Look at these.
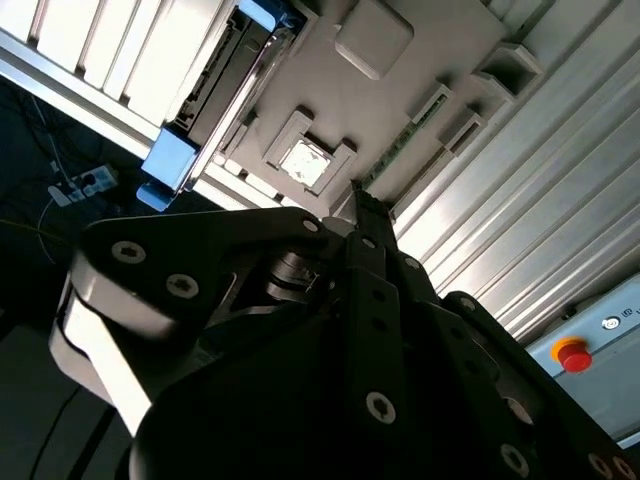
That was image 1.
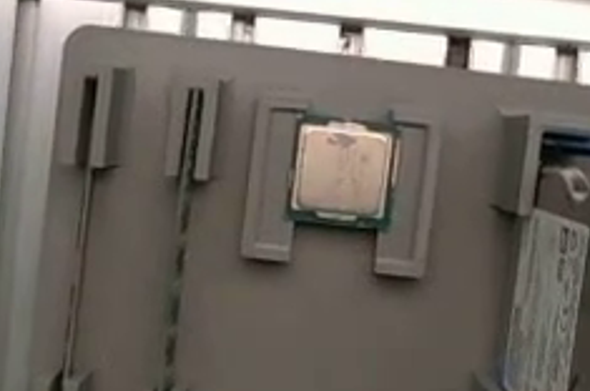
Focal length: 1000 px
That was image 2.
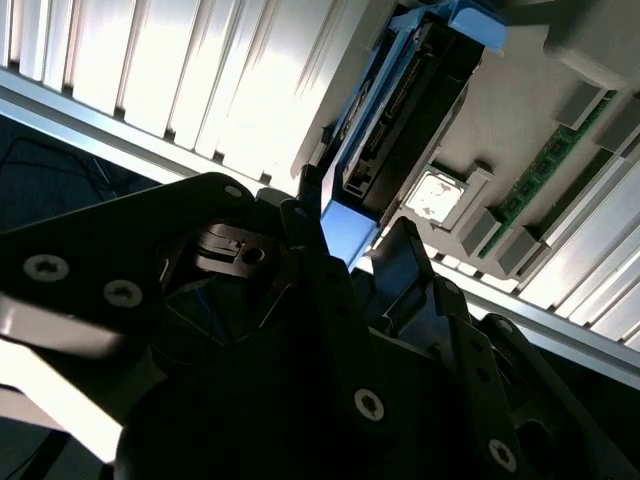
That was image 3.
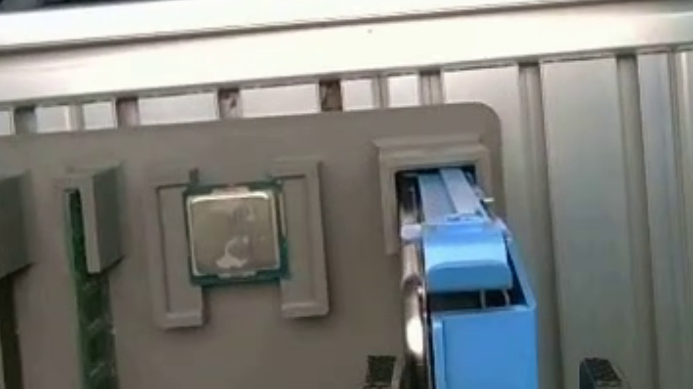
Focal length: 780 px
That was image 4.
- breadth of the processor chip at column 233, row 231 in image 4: 3.5 cm
